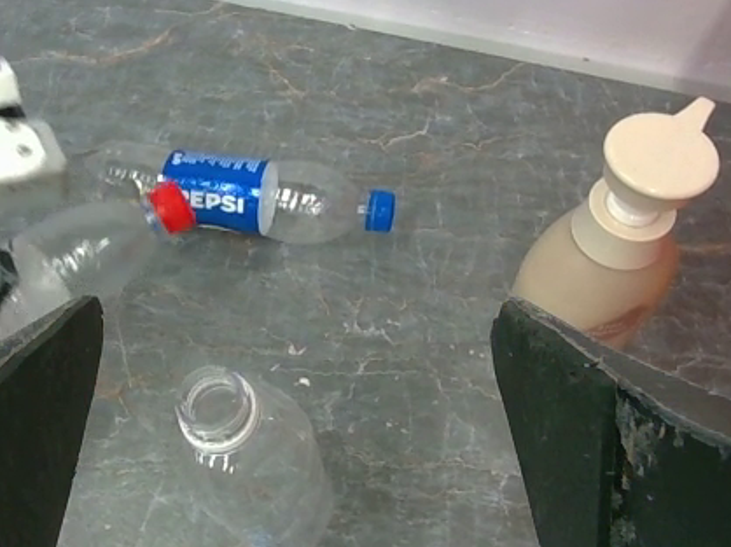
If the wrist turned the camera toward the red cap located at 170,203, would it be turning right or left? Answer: left
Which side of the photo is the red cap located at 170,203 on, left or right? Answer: left
